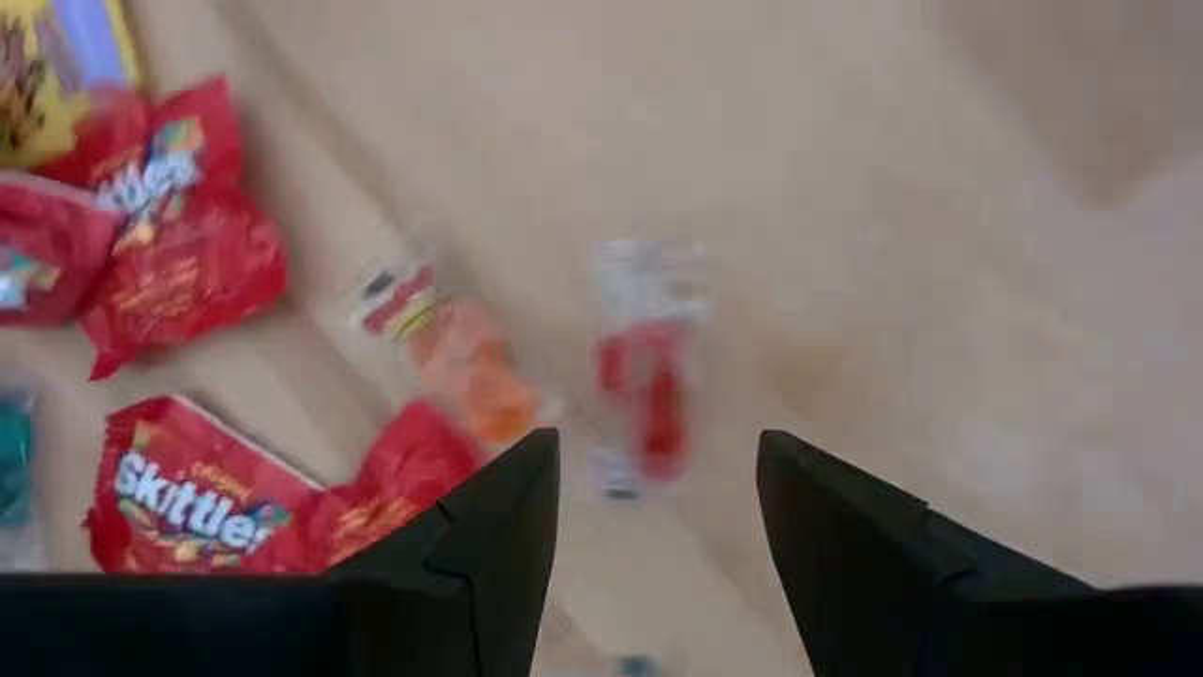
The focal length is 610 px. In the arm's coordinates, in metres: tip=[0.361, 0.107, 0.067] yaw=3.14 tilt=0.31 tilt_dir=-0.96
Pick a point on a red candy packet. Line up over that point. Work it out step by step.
Red candy packet: at (194, 275)
Spot straight below the gripper: (682, 381)
Offset right in the picture: about -0.143 m
Offset up in the picture: about 0.031 m
Picture right, in the arm's axes = (cos(yaw), sin(yaw)) = (cos(3.14), sin(3.14)) = (-1.000, 0.002)
Picture up, in the arm's axes = (-sin(yaw), cos(yaw)) = (-0.002, -1.000)
Move = offset right * picture right + offset up * picture up = -0.143 * (-1.000, 0.002) + 0.031 * (-0.002, -1.000) = (0.143, -0.031) m
Target = tip + move = (0.361, 0.107) + (0.143, -0.031) = (0.504, 0.076) m
Length of the move = sqrt(0.143^2 + (-0.031)^2) = 0.146 m
Lined up already (within 0.02 m)? 0.146 >= 0.02, so no
